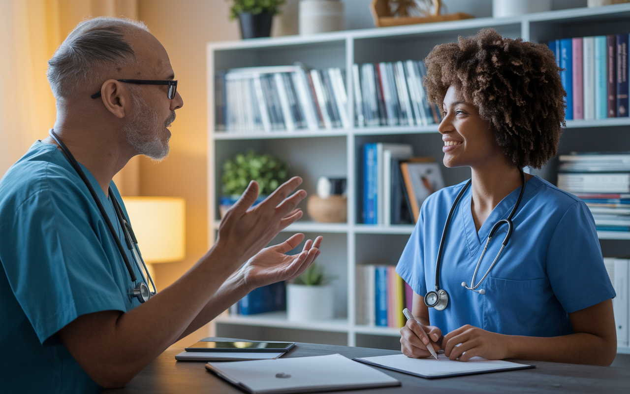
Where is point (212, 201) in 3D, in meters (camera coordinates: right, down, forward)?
(-0.54, 0.02, 2.99)

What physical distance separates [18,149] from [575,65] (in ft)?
8.06

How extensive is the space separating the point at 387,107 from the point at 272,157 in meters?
0.70

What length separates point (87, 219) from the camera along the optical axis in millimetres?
1104

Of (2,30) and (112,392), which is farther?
(2,30)

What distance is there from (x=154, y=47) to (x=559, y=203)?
3.56ft

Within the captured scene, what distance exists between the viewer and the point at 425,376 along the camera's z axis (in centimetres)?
107

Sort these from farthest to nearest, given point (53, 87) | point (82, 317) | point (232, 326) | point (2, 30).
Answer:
point (232, 326), point (2, 30), point (53, 87), point (82, 317)

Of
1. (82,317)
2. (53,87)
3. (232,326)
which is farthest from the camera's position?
(232,326)

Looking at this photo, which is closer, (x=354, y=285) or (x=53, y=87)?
(x=53, y=87)

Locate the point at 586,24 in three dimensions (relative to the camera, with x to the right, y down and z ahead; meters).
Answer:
(1.18, -0.75, 2.46)

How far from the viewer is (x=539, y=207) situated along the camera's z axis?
1487 mm

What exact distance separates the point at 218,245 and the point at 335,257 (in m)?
2.04

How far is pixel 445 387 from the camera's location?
39.9 inches

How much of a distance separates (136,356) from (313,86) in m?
2.03

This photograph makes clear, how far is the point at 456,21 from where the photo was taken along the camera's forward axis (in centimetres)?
249

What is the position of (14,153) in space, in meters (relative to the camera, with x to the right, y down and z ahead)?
(-1.38, -0.20, 2.61)

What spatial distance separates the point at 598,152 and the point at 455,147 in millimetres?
942

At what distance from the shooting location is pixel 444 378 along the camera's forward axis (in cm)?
108

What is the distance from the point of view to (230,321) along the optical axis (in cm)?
292

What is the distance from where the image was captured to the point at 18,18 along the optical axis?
8.56 ft

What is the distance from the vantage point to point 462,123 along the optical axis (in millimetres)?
1621

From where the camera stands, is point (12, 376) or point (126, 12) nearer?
point (12, 376)
